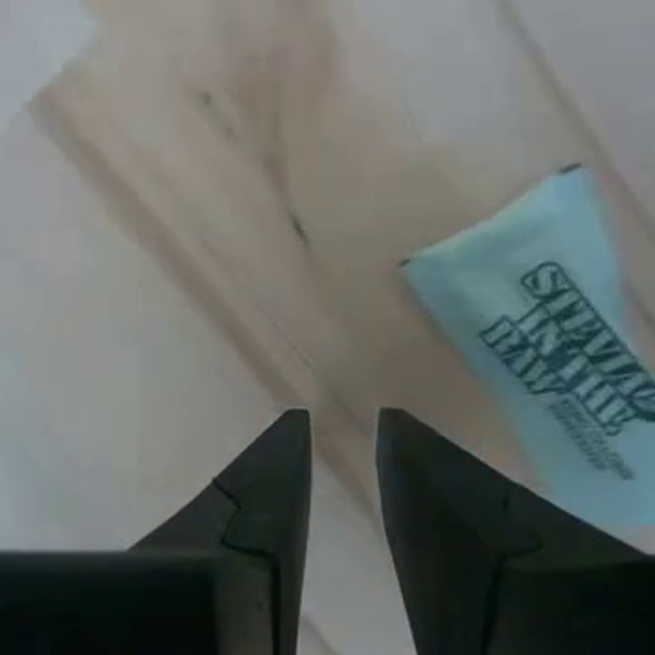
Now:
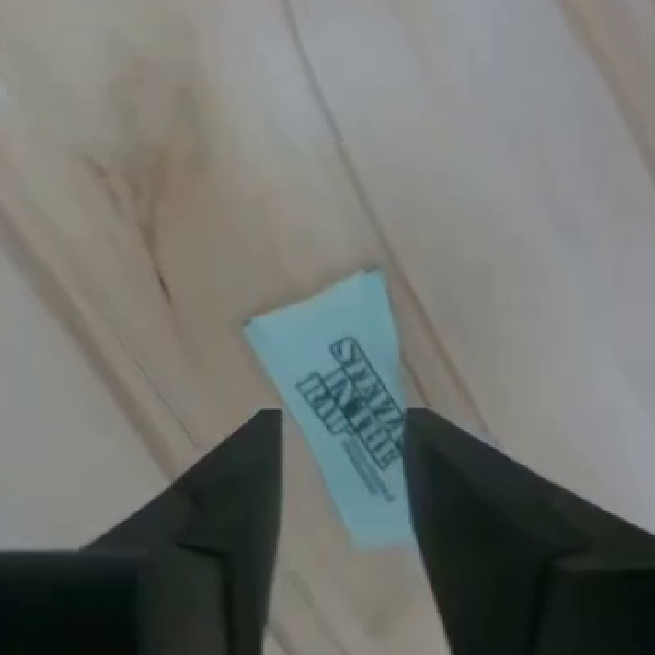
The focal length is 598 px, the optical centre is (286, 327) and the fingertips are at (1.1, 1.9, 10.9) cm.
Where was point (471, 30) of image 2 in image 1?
out of view
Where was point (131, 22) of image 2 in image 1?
out of view
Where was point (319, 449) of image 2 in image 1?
[514, 414]
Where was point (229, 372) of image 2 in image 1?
[385, 325]
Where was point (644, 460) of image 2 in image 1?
out of view
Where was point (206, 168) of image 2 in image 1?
[336, 74]
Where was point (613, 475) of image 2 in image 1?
out of view
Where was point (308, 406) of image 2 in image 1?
[498, 360]
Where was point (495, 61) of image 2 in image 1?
out of view
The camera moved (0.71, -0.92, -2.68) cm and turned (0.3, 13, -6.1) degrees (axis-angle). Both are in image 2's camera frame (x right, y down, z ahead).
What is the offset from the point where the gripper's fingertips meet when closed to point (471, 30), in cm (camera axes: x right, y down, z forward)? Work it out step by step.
Same point in image 1: out of view, so can't triangulate
Estimated depth ≈ 12.8 cm
Right of the camera = (x - centre x) · depth / focal length = (471 - 286) · 12.8 / 598 = 4.0 cm
Down from the camera = (y - centre y) · depth / focal length = (30 - 327) · 12.8 / 598 = -6.4 cm
Offset = (right, down, depth) - fingertips = (4.0, -6.4, 12.8) - (1.1, 1.9, 10.9) = (2.9, -8.3, 1.9) cm
Between the fingers? no
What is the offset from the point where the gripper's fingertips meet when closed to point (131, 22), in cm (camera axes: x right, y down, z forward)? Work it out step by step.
Same point in image 1: out of view, so can't triangulate
Estimated depth ≈ 12.3 cm
Right of the camera = (x - centre x) · depth / focal length = (131 - 286) · 12.3 / 598 = -3.2 cm
Down from the camera = (y - centre y) · depth / focal length = (22 - 327) · 12.3 / 598 = -6.3 cm
Offset = (right, down, depth) - fingertips = (-3.2, -6.3, 12.3) - (1.1, 1.9, 10.9) = (-4.3, -8.2, 1.4) cm
Between the fingers? no
